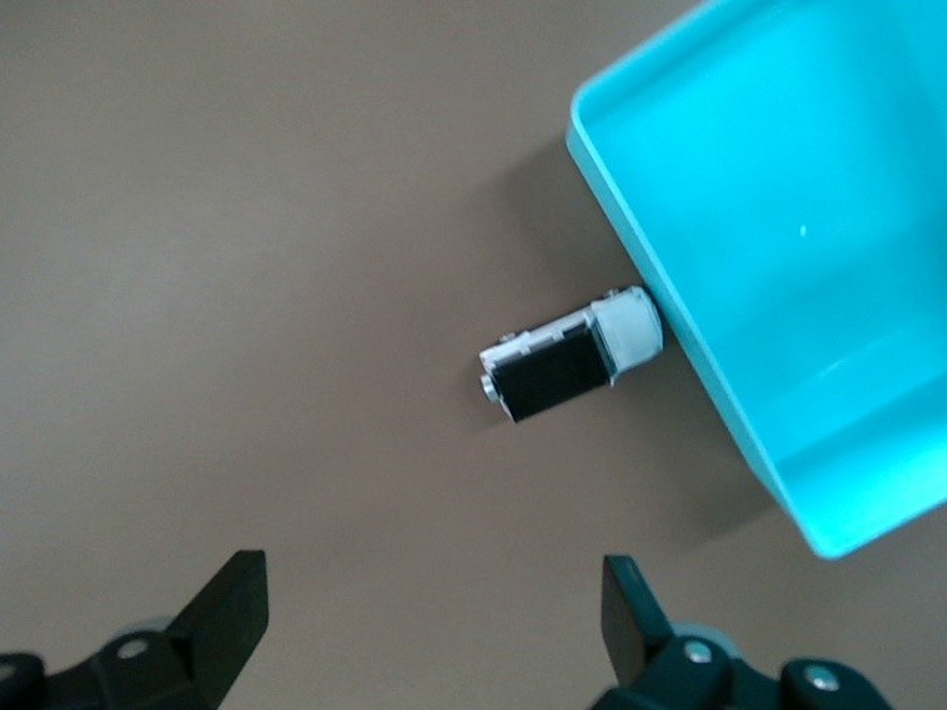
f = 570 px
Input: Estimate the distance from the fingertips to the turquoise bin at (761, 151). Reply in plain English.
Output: approx 36.8 centimetres
